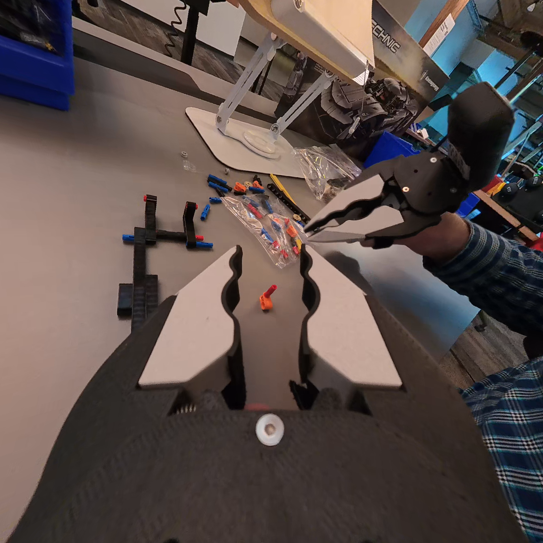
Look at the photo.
> Need to know if pixel (513,264) is further from the camera than pixel (279,324). (Y/N)
Y
> Tell me which of pixel (41,37) and pixel (31,335) sits nearer to the lens.
pixel (31,335)
> Find the depth of pixel (288,65).
424.4 centimeters
> Find the depth of pixel (275,303).
21.5 centimeters
> I'd like the distance from the camera to pixel (535,65).
472.2 centimeters
